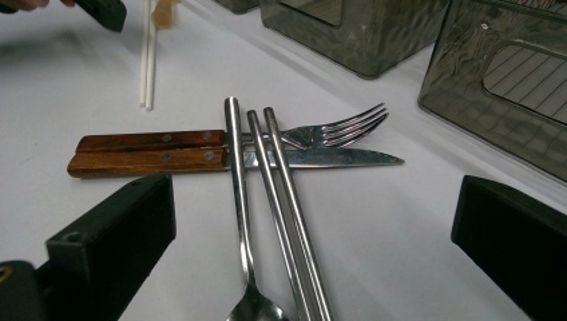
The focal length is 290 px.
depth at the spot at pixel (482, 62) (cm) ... 15.9
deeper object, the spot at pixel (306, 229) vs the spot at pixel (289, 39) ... spot at pixel (289, 39)
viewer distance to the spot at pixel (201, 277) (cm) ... 13.7
